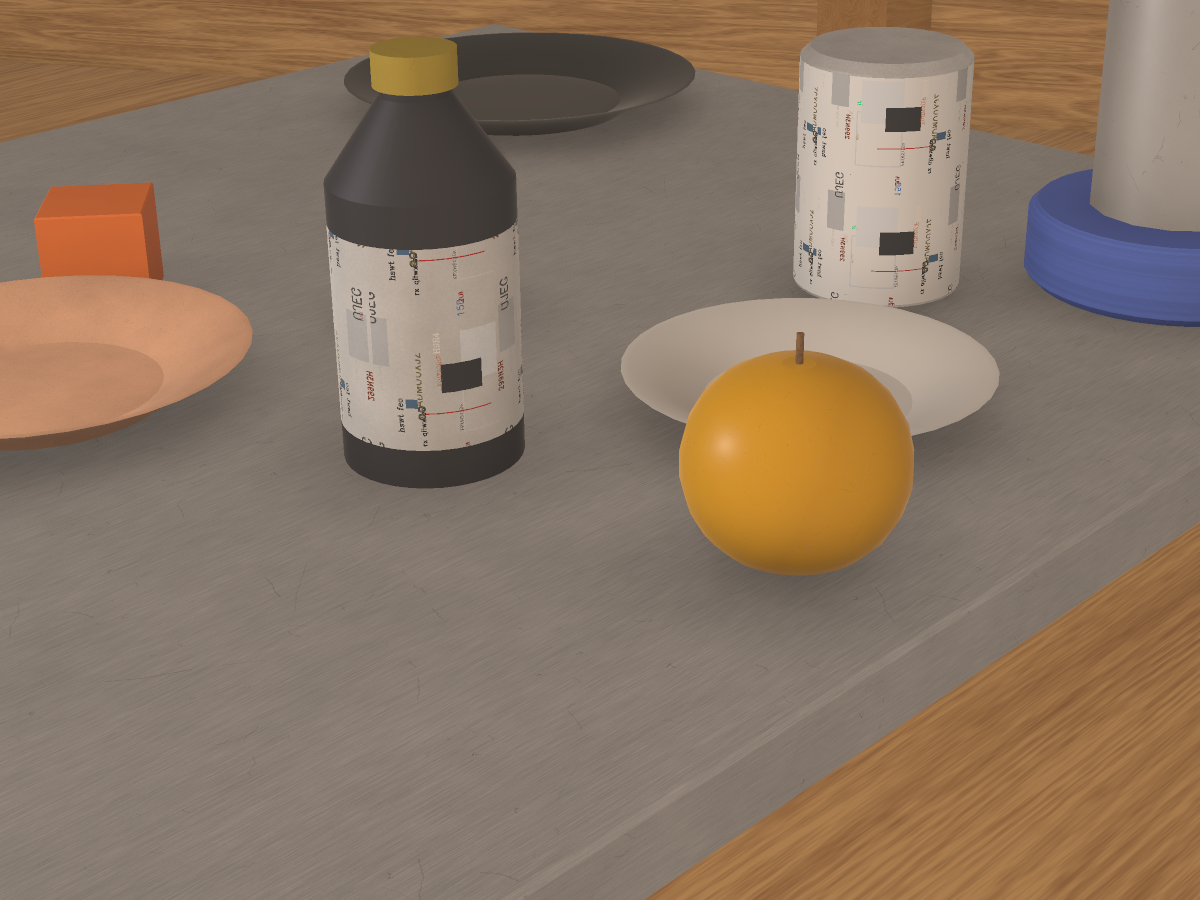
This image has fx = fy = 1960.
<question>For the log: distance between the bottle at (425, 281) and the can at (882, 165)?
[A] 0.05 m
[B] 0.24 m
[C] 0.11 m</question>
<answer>B</answer>
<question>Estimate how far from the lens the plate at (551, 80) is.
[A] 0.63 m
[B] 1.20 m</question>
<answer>B</answer>
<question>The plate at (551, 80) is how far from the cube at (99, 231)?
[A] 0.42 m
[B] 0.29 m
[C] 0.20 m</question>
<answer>A</answer>
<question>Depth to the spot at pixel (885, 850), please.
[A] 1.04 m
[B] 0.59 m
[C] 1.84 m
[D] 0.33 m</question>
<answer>C</answer>
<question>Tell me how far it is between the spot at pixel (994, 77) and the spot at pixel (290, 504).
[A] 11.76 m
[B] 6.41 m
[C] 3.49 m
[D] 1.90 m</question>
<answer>C</answer>
